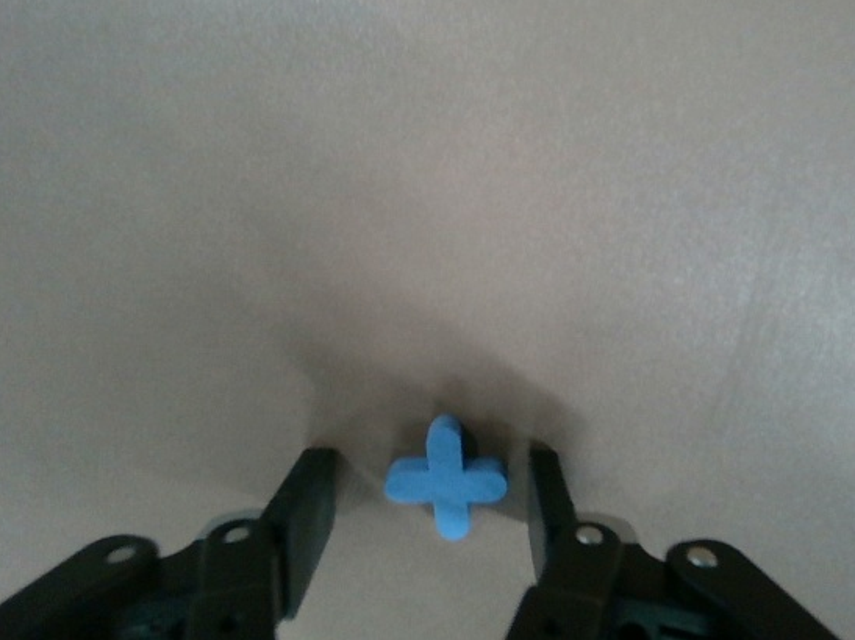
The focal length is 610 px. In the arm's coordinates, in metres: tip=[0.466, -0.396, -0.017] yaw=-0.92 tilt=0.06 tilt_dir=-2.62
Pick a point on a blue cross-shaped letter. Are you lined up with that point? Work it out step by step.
Blue cross-shaped letter: at (447, 480)
Where the gripper would land: (428, 503)
Gap right in the picture ≈ 0.007 m
Gap up in the picture ≈ 0.015 m
Picture right, in the arm's axes = (cos(yaw), sin(yaw)) = (cos(-0.92), sin(-0.92)) = (0.606, -0.796)
Picture up, in the arm's axes = (-sin(yaw), cos(yaw)) = (0.796, 0.606)
Move = gap right × picture right + gap up × picture up = 0.007 × (0.606, -0.796) + 0.015 × (0.796, 0.606) = (0.016, 0.004) m
New position = tip + move = (0.466, -0.396) + (0.016, 0.004) = (0.482, -0.392) m
Distance to move = √(0.016² + 0.004²) = 0.016 m
Lined up (within 0.02 m)? 0.016 < 0.02, so yes
